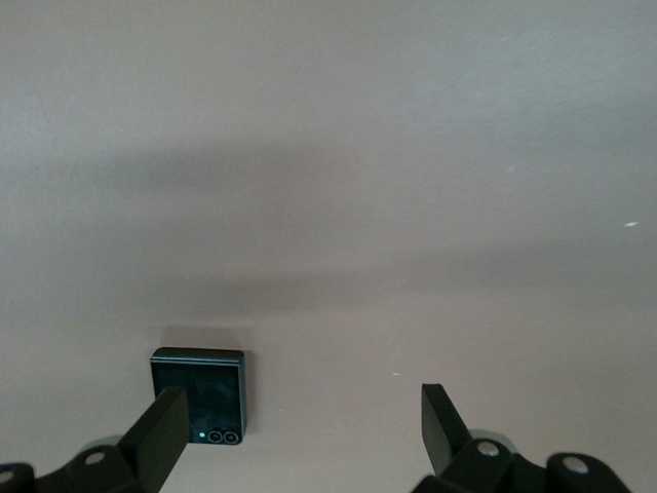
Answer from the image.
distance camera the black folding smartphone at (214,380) 31 centimeters
